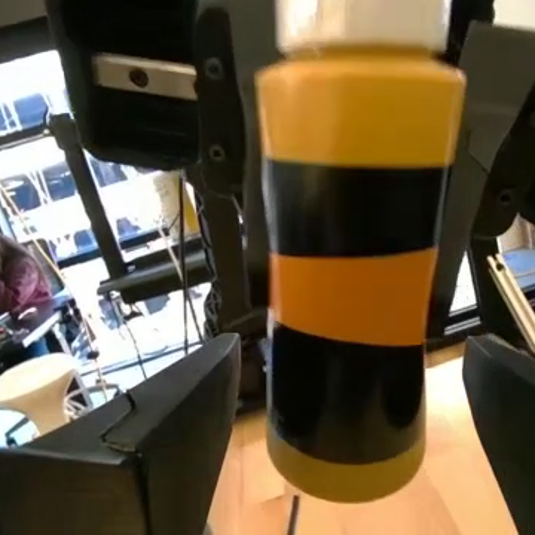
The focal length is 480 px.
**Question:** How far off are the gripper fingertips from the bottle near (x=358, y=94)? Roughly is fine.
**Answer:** 0.06 meters

